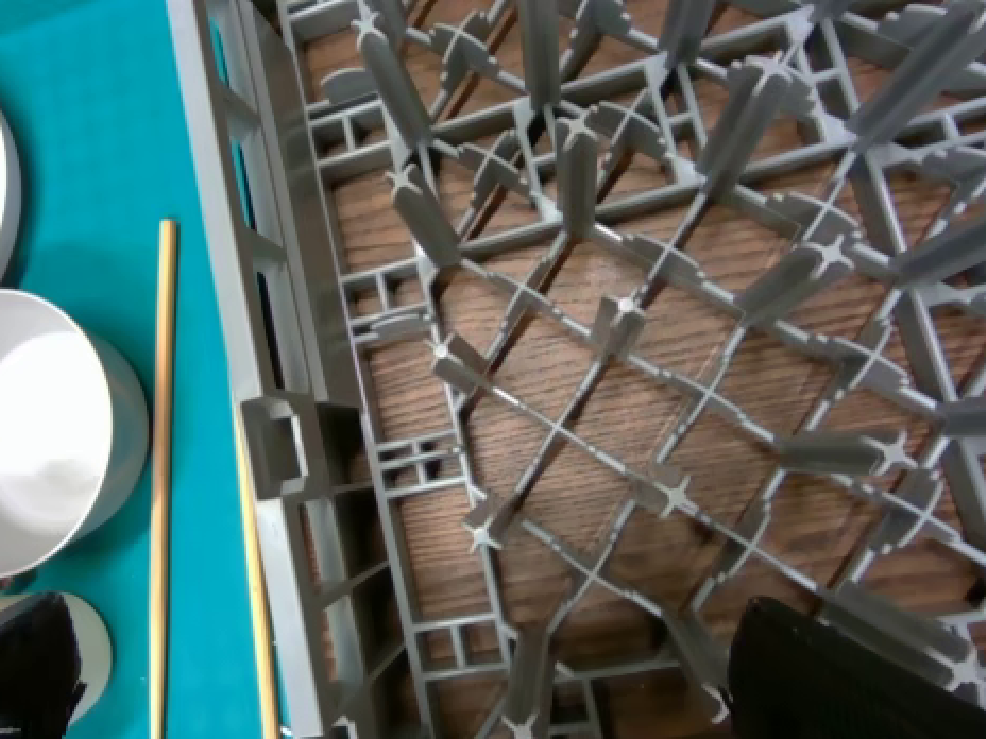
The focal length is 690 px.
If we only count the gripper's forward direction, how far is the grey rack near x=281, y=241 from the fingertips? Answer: roughly 17.7 cm
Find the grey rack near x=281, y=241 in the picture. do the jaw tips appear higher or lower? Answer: lower
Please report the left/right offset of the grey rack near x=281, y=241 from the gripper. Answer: left 4.4 cm
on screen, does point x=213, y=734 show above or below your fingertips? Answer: below
